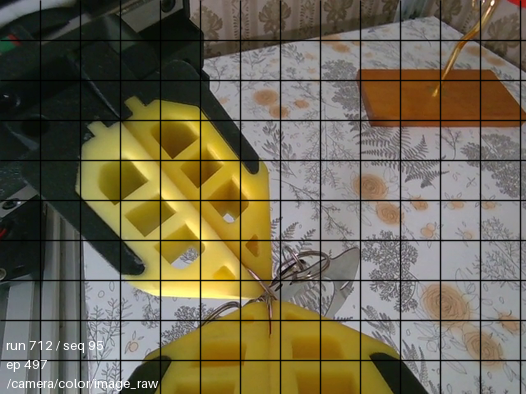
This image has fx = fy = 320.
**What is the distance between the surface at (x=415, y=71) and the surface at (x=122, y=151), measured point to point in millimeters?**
It comes to 532 mm.

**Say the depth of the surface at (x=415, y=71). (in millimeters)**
Looks like 500 mm.

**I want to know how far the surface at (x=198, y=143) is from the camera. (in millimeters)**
The camera is 93 mm from the surface at (x=198, y=143).

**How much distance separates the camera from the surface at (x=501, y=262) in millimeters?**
317 mm from the camera.

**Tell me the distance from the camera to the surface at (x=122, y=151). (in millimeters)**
It's roughly 82 mm from the lens.

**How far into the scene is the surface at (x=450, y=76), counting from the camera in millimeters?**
Looks like 493 mm.

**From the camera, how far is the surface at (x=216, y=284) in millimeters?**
Depth: 90 mm.

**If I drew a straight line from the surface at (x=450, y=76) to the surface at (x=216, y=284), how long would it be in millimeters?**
The distance is about 546 mm.

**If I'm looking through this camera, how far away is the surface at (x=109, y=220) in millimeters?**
The depth is 81 mm.

